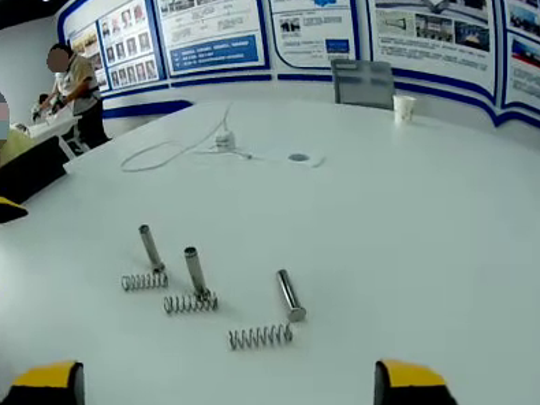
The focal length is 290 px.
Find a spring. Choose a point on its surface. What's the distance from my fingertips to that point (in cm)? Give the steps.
Where the fingertips would meet: pixel (239, 361), depth ≈ 12.5 cm
Spring: pixel (270, 335), depth ≈ 22.9 cm
Forward = object depth − fingertip depth = 22.9 − 12.5 = 10.4 cm
Right of the fingertips ≈ 2.9 cm
Down from the fingertips ≈ 2.7 cm
Distance = √(forward² + right² + down²) = √(10.4² + 2.9² + 2.7²) = 11.1 cm
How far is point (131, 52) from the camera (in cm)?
281.4
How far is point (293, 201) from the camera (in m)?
0.41
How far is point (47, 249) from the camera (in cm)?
39.3
